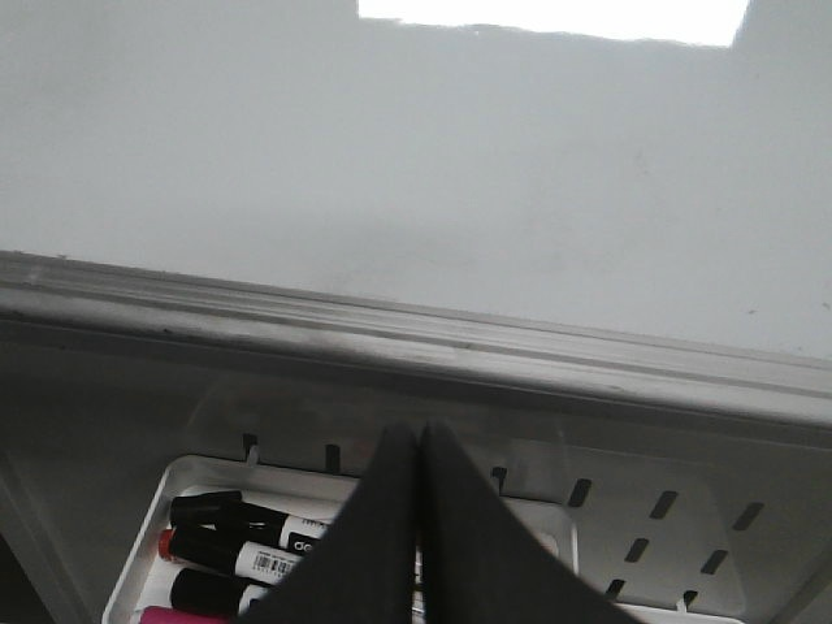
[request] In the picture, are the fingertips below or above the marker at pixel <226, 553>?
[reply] above
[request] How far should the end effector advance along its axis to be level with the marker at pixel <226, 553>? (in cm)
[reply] 12.6cm
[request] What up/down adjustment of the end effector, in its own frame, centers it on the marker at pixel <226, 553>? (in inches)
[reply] down: 5.2in
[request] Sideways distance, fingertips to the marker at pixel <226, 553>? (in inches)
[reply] left: 3.3in
